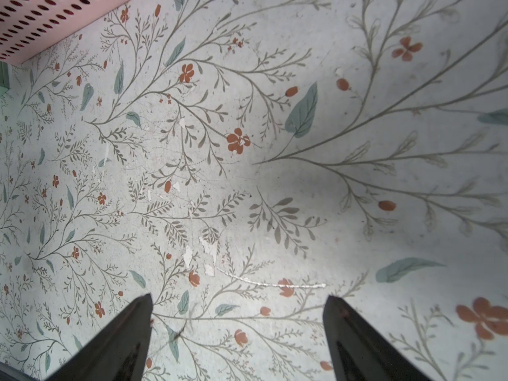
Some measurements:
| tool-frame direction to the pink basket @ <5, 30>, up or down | up |
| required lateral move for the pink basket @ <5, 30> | left |
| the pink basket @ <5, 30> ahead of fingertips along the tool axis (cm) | 26.4 |
